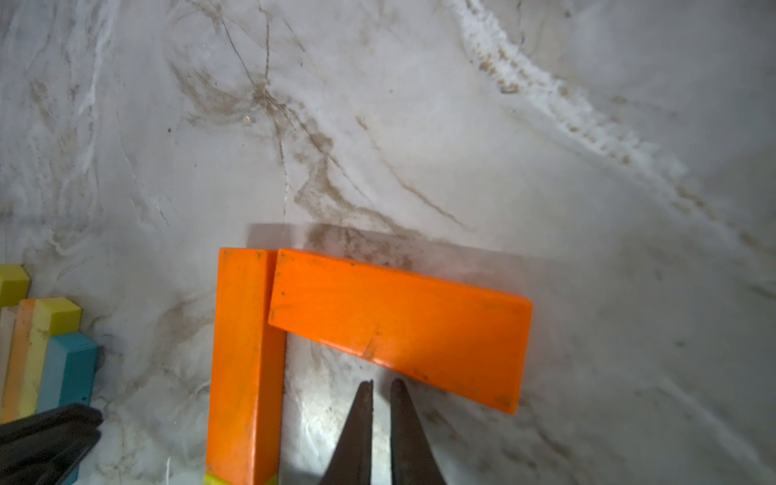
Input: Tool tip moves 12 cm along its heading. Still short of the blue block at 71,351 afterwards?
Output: no
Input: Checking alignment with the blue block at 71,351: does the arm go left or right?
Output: left
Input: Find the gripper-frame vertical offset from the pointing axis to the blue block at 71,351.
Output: down: 4.6 cm
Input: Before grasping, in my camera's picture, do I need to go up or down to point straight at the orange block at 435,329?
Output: up
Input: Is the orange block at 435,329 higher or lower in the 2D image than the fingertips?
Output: higher
